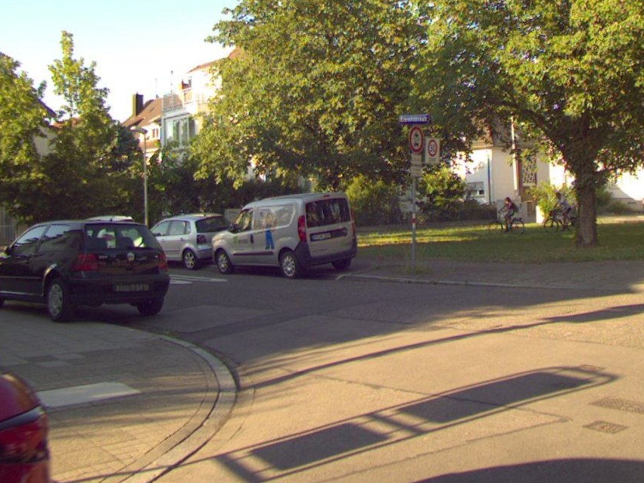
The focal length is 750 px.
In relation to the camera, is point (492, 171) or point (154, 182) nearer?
point (154, 182)

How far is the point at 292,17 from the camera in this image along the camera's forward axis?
23907 millimetres

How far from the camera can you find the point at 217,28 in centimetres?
2593

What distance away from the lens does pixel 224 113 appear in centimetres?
2763

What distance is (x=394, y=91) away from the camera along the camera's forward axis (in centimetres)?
2477

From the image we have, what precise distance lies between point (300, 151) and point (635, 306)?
15564 mm

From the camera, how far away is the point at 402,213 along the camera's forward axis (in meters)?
44.6

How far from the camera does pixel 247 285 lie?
13.9 m

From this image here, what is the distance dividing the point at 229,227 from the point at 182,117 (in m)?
27.8

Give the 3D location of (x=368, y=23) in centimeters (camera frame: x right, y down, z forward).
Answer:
(157, -716, 2531)

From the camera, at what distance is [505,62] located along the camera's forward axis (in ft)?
61.1

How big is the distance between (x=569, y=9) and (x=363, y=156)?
25.2ft

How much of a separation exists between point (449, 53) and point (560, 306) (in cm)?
933

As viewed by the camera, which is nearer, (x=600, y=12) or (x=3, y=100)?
(x=600, y=12)

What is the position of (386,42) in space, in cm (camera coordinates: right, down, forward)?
(219, -656, 2543)

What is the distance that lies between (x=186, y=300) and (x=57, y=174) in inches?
848

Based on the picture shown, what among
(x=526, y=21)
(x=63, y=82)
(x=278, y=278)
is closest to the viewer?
(x=278, y=278)

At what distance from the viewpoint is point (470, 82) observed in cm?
1993

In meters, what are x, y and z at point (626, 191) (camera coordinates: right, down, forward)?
(27.29, -4.38, 68.64)

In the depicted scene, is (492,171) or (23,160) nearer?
(23,160)

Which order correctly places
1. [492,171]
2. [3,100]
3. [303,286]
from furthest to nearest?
[492,171]
[3,100]
[303,286]

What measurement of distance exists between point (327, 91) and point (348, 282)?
11.4 meters

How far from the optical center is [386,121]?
2411 cm
